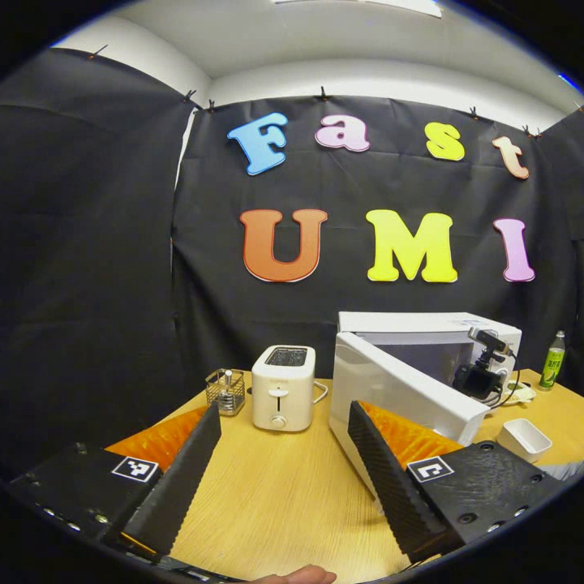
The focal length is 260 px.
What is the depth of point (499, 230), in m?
0.755
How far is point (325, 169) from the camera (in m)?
0.892
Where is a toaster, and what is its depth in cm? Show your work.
Pixel: (283, 388)
Edges: (251, 388), (314, 389)
Apparent size = sqrt((314 - 251)**2 + (389 - 388)**2) = 63 px
Real size ~ 11.7 cm
Distance from the camera = focal length * real size / apparent size = 260 * 11.7 / 63 = 48.3 cm
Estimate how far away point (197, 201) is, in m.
0.959
